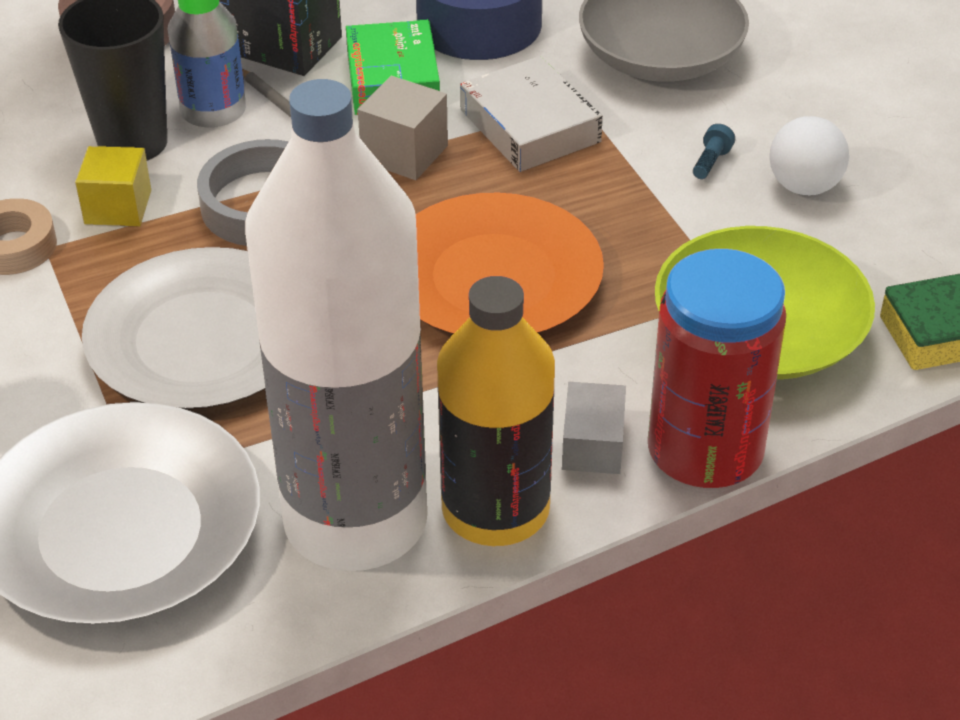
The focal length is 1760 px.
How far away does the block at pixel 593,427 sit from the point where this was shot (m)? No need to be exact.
1.1 m
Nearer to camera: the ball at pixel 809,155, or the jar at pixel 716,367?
The jar
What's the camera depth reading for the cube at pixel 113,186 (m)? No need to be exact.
1.2 m
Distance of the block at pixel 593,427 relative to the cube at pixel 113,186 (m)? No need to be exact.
0.4 m
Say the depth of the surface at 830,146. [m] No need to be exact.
1.2 m
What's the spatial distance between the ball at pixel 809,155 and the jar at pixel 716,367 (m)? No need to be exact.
0.3 m
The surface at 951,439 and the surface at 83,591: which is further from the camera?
The surface at 951,439
